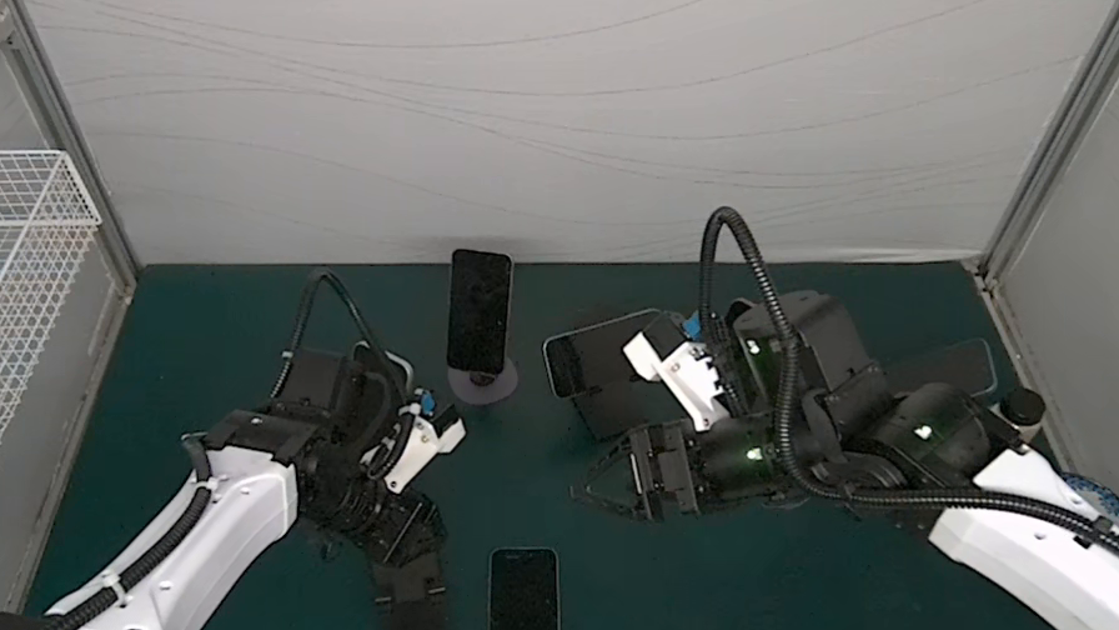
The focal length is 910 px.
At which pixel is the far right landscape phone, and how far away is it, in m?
(967, 369), 0.939 m
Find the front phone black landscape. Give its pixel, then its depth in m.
(526, 589), 0.937 m
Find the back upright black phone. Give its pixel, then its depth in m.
(477, 333), 1.067 m
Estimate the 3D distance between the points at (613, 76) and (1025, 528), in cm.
73.4
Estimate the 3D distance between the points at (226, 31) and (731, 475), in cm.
75.0
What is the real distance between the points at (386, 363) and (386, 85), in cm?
36.0
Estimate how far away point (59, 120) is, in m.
1.053
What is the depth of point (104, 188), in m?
1.157
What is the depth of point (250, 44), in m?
1.015
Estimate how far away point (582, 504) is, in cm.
66.6
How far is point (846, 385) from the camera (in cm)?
56.0
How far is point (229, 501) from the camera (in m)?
0.563
